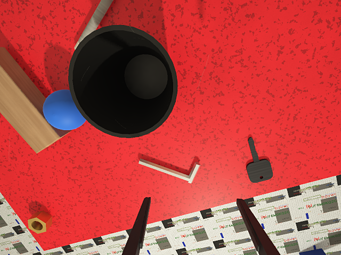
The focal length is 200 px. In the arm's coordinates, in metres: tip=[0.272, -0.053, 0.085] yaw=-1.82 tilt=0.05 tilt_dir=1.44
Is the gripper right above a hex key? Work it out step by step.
Hex key: pixel (173, 172)
Where the gripper would land: (190, 144)
Error right in the image ≈ -0.020 m
Error up in the image ≈ -0.035 m
Image right, in the arm's axes = (cos(yaw), sin(yaw)) = (cos(-1.82), sin(-1.82)) = (-0.247, -0.969)
Image up, in the arm's axes = (-sin(yaw), cos(yaw)) = (0.969, -0.247)
Move = error right · image right + error up · image up = -0.020 · (-0.247, -0.969) + (-0.035) · (0.969, -0.247) = (-0.029, 0.028) m
Target = tip + move = (0.272, -0.053) + (-0.029, 0.028) = (0.243, -0.025) m
Distance to move = √((-0.029)² + 0.028²) = 0.040 m
Lined up (within 0.02 m)? 0.040 ≥ 0.02, so no
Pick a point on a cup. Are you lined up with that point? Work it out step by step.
Cup: pixel (122, 81)
Where the gripper would land: (190, 144)
Error right in the image ≈ -0.073 m
Error up in the image ≈ 0.073 m
Image right, in the arm's axes = (cos(yaw), sin(yaw)) = (cos(-1.82), sin(-1.82)) = (-0.247, -0.969)
Image up, in the arm's axes = (-sin(yaw), cos(yaw)) = (0.969, -0.247)
Move = error right · image right + error up · image up = -0.073 · (-0.247, -0.969) + 0.073 · (0.969, -0.247) = (0.089, 0.053) m
Target = tip + move = (0.272, -0.053) + (0.089, 0.053) = (0.361, 0.000) m
Distance to move = √(0.089² + 0.053²) = 0.104 m
Lined up (within 0.02 m)? 0.104 ≥ 0.02, so no
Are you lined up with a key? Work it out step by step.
Key: pixel (258, 166)
Where the gripper would land: (190, 144)
Error right in the image ≈ 0.079 m
Error up in the image ≈ -0.024 m
Image right, in the arm's axes = (cos(yaw), sin(yaw)) = (cos(-1.82), sin(-1.82)) = (-0.247, -0.969)
Image up, in the arm's axes = (-sin(yaw), cos(yaw)) = (0.969, -0.247)
Move = error right · image right + error up · image up = 0.079 · (-0.247, -0.969) + (-0.024) · (0.969, -0.247) = (-0.043, -0.071) m
Target = tip + move = (0.272, -0.053) + (-0.043, -0.071) = (0.229, -0.124) m
Distance to move = √((-0.043)² + (-0.071)²) = 0.083 m
Lined up (within 0.02 m)? 0.083 ≥ 0.02, so no
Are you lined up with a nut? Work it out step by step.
Nut: pixel (42, 219)
Where the gripper would land: (190, 144)
Error right in the image ≈ -0.201 m
Error up in the image ≈ -0.114 m
Image right, in the arm's axes = (cos(yaw), sin(yaw)) = (cos(-1.82), sin(-1.82)) = (-0.247, -0.969)
Image up, in the arm's axes = (-sin(yaw), cos(yaw)) = (0.969, -0.247)
Move = error right · image right + error up · image up = -0.201 · (-0.247, -0.969) + (-0.114) · (0.969, -0.247) = (-0.061, 0.223) m
Target = tip + move = (0.272, -0.053) + (-0.061, 0.223) = (0.211, 0.170) m
Distance to move = √((-0.061)² + 0.223²) = 0.231 m
Lined up (within 0.02 m)? 0.231 ≥ 0.02, so no
